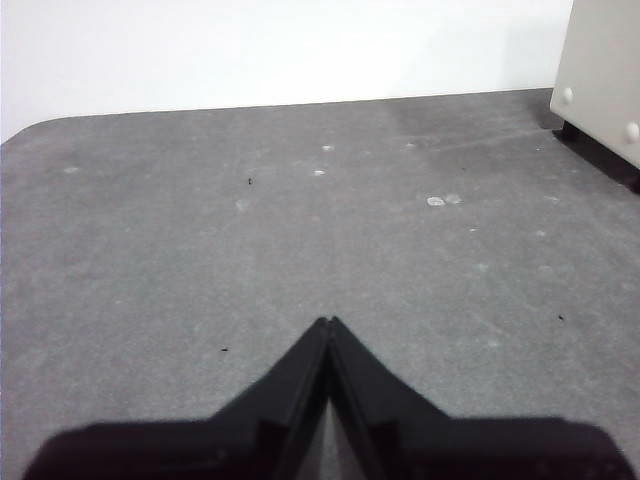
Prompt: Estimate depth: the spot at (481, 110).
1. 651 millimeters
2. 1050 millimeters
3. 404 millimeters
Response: 1

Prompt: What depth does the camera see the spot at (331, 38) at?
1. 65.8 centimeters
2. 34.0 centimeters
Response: 1

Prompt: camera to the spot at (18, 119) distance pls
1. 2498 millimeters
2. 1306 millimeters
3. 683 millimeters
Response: 3

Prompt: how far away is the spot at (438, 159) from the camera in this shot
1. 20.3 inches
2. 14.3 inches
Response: 1

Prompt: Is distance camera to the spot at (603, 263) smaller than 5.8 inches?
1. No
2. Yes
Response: 1

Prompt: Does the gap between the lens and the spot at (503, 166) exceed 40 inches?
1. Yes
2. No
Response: 2

